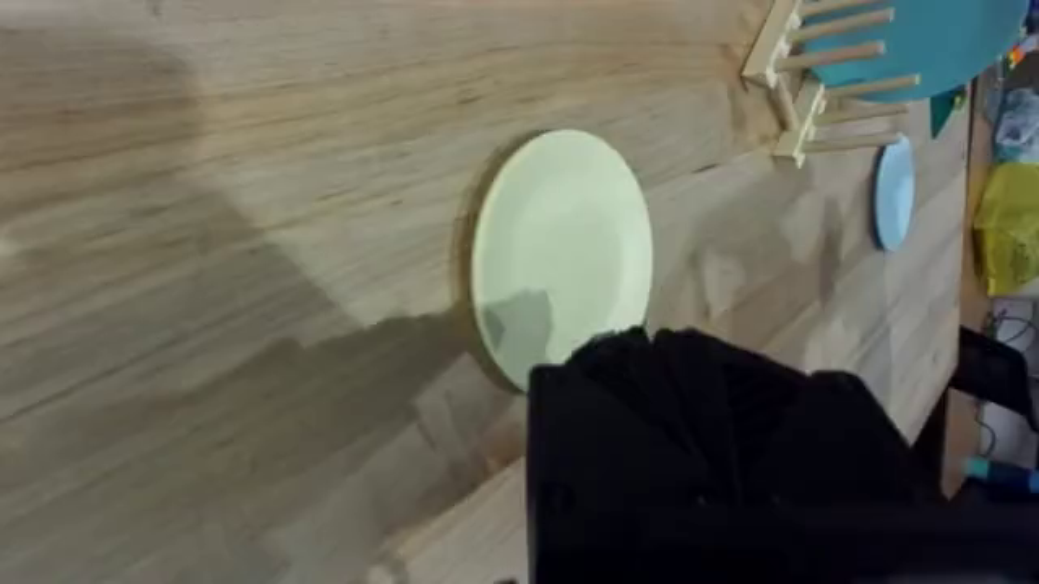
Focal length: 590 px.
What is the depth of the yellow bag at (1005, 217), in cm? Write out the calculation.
True size ≈ 40.0 cm
Opposite edges: (1005, 163), (1005, 292)
Size in the image = 292 - 163 = 129 px
Distance = focal length · true size / size in the image = 590 · 40.0 / 129 = 182.9 cm
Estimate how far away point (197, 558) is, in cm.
16.3
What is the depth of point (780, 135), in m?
0.404
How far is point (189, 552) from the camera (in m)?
0.162
